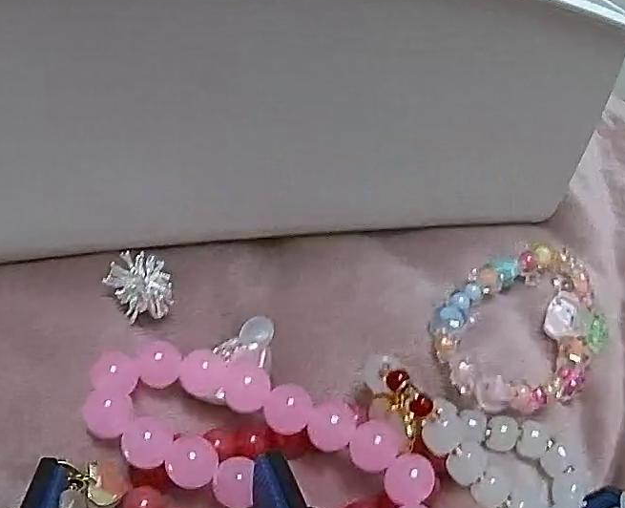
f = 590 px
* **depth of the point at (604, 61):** 7.3 in
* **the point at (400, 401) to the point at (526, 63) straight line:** 4.4 in
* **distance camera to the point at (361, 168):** 7.1 in
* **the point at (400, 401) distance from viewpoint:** 5.5 in
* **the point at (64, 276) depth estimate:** 6.2 in
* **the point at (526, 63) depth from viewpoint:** 6.8 in
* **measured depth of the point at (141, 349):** 5.6 in
